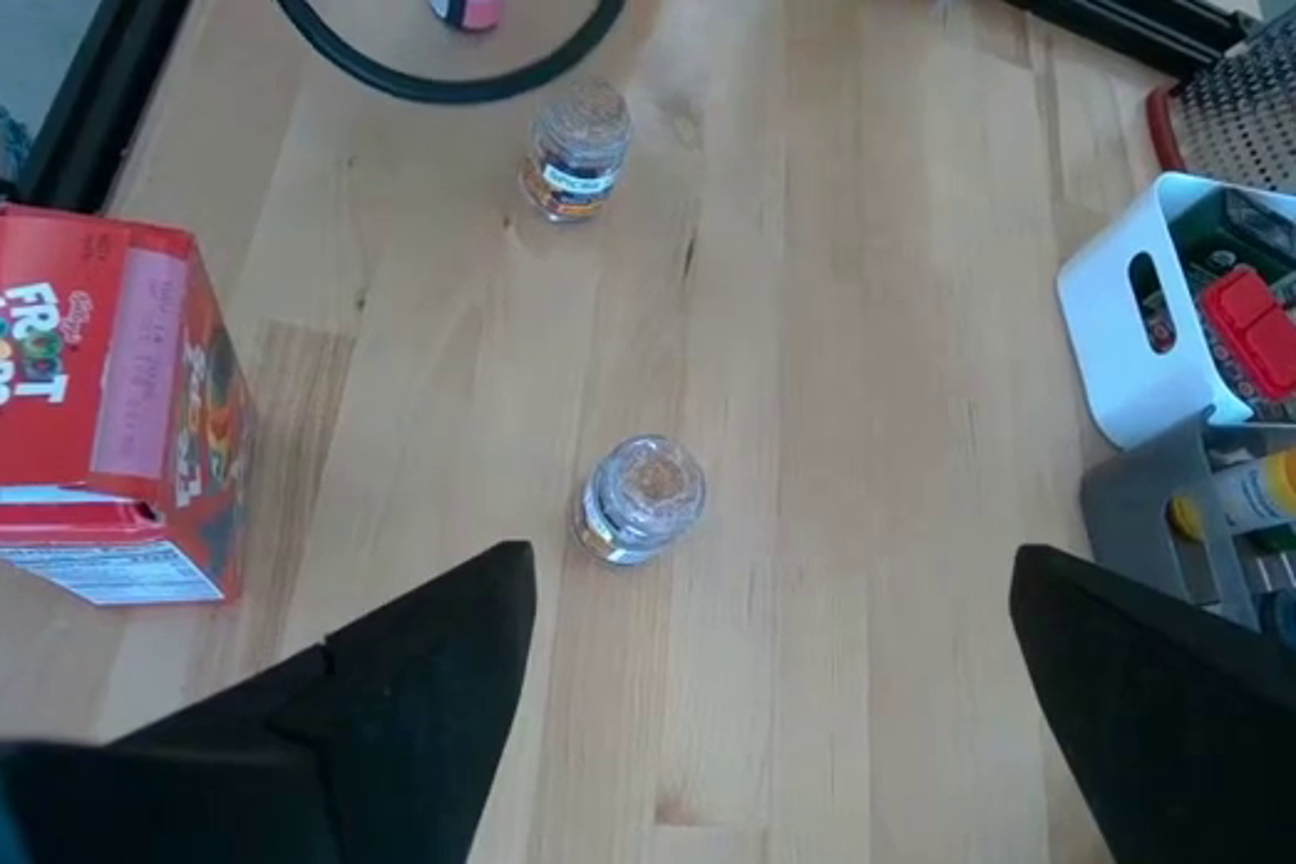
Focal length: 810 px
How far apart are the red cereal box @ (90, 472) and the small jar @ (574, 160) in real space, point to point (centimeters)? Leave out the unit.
22.4
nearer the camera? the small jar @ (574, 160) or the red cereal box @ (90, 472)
red cereal box
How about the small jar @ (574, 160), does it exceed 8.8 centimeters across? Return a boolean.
False
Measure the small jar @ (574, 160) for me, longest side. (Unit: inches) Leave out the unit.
2.5
